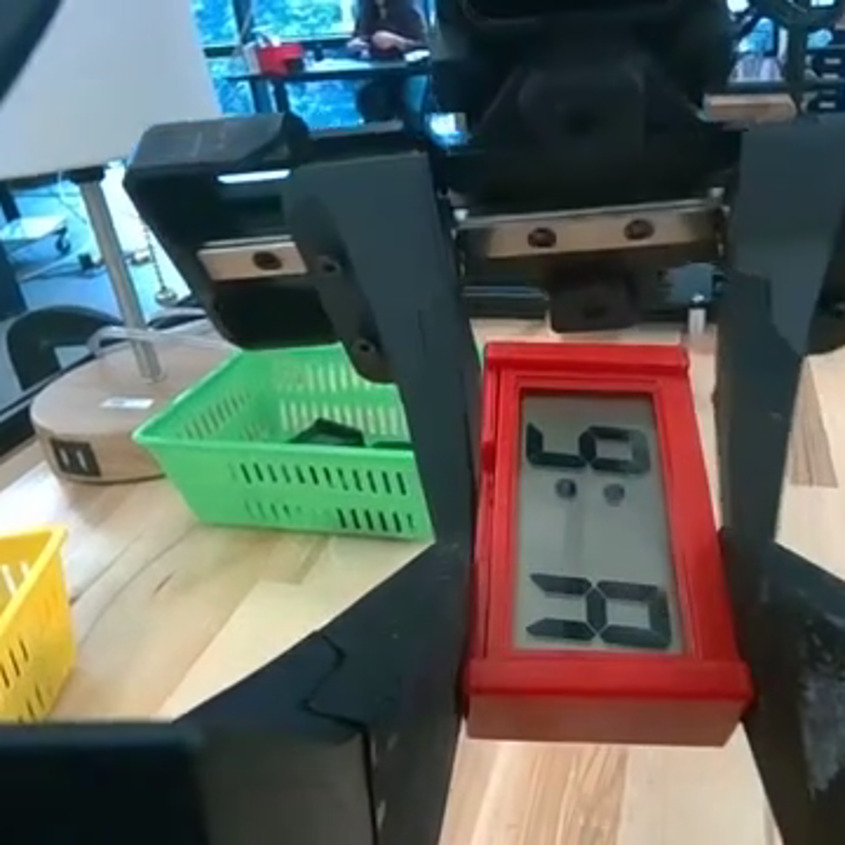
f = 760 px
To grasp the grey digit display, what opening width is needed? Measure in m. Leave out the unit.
0.021
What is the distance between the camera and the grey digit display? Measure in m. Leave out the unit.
0.102
